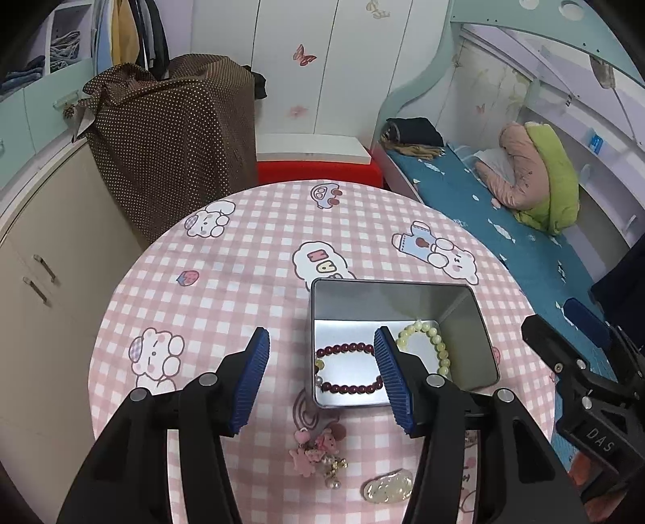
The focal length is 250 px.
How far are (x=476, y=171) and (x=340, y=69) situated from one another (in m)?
1.02

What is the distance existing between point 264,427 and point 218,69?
0.93 metres

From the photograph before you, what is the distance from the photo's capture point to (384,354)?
103 millimetres

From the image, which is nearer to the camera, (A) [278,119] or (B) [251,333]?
(B) [251,333]

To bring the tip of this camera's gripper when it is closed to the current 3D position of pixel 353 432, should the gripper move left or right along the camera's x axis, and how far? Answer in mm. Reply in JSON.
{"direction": "right", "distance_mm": 25}

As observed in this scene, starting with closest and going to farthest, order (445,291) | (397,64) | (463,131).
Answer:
(445,291)
(397,64)
(463,131)

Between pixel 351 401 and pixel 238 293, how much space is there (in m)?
0.15

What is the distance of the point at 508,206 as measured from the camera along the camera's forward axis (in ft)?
3.50

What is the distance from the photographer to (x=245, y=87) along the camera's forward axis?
724mm

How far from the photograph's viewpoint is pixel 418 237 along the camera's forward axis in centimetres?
34.4

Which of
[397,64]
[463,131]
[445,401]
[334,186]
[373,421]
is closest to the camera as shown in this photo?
[445,401]

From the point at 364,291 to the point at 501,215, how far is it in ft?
4.11

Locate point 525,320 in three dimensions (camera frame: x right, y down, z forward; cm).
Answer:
(12.1, 3.0, 11.2)

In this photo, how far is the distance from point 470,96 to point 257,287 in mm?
1847

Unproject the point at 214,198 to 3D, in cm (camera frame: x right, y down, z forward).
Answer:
(-36.1, -23.6, 74.2)

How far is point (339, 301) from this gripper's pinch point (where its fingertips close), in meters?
0.08

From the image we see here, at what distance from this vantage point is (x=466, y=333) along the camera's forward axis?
0.20 m

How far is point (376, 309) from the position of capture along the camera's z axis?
228 millimetres

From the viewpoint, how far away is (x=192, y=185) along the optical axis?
0.67m

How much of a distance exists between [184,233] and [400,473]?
1.186ft

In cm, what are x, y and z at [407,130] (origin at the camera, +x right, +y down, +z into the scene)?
(46.3, -77.7, 117.3)

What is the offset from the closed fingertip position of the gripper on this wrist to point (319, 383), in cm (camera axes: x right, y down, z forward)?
(-0.3, 6.2, 6.7)

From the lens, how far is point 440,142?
119.8 cm

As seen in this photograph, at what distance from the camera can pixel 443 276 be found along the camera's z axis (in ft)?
0.98

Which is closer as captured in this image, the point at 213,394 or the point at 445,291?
the point at 213,394

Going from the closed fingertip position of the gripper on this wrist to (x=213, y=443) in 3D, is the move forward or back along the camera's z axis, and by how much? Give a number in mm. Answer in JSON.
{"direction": "back", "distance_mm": 82}

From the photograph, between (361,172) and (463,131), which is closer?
(361,172)
